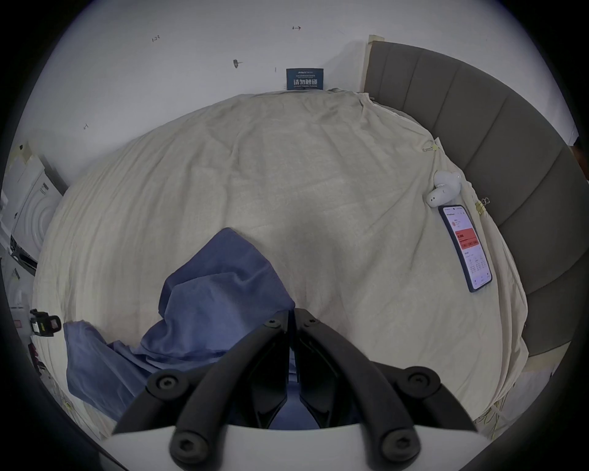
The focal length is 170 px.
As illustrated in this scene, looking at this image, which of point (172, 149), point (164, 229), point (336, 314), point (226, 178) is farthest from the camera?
point (172, 149)

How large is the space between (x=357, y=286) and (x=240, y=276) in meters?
0.14

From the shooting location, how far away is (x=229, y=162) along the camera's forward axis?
31.3 centimetres

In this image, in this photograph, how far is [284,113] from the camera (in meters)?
0.43

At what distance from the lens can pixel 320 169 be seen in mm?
291

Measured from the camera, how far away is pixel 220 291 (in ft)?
0.53

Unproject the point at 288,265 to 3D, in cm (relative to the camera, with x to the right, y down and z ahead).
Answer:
(-0.7, 3.6, 21.0)

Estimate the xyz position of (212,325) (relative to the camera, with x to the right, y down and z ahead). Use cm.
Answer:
(-8.3, 9.0, 14.9)

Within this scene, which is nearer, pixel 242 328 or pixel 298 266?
pixel 242 328

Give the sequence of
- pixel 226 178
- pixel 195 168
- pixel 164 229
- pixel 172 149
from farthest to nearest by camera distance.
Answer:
pixel 172 149
pixel 195 168
pixel 226 178
pixel 164 229

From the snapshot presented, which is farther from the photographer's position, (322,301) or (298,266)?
(298,266)

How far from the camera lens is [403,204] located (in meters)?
0.25

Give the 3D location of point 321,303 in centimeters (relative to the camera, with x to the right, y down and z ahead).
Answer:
(3.0, 7.6, 18.6)

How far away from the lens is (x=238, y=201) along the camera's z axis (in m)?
0.26

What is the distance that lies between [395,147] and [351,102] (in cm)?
30.5

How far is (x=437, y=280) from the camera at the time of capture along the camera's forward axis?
18.9cm

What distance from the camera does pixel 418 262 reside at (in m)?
0.20

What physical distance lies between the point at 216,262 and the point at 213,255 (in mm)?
11

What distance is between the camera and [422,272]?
19.6 centimetres

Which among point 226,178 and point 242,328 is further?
point 226,178

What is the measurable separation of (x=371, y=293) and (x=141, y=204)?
0.44 meters

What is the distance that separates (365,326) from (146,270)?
31.6 cm

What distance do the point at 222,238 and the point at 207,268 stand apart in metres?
0.04
